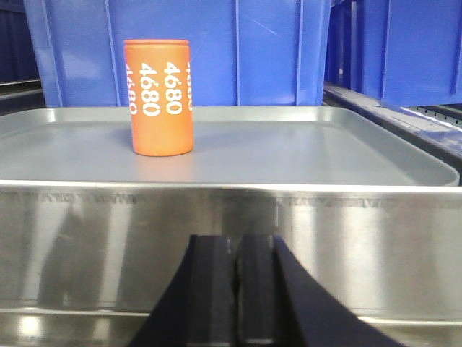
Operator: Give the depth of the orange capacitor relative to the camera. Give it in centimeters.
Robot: 24.6
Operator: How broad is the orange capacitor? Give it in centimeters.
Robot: 4.4
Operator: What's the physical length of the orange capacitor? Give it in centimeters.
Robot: 7.9
